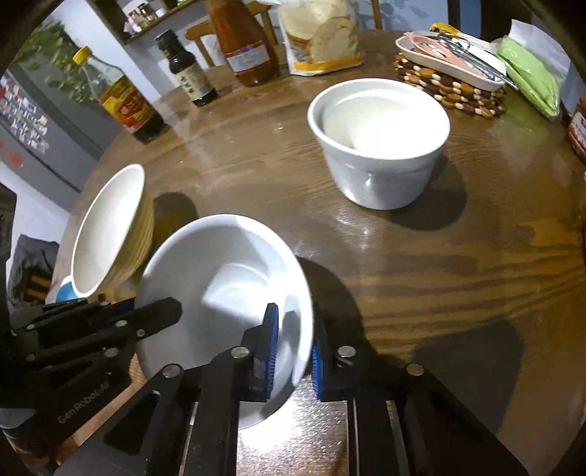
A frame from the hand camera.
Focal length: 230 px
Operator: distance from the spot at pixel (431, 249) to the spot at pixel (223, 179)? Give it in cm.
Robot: 19.2 cm.
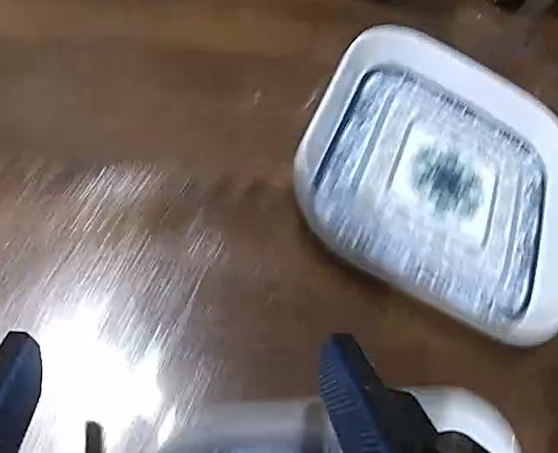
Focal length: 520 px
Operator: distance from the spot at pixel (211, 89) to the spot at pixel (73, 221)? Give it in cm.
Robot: 9.8 cm.
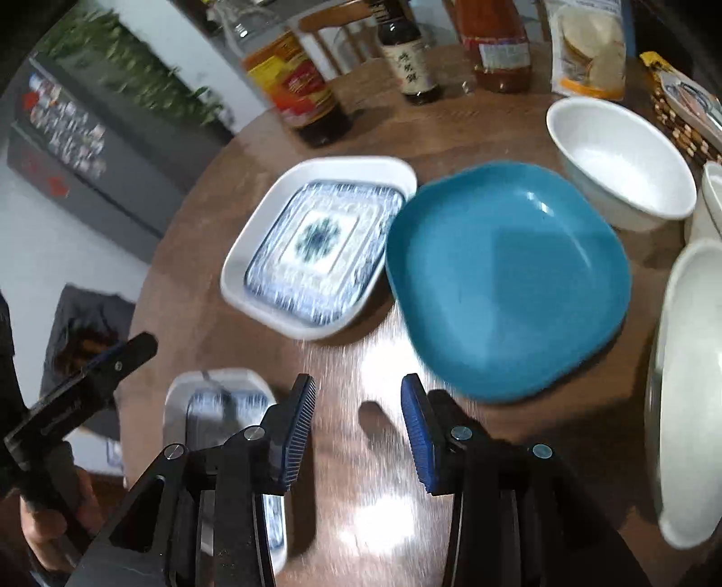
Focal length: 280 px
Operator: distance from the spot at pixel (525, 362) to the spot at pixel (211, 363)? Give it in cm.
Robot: 24.9 cm.
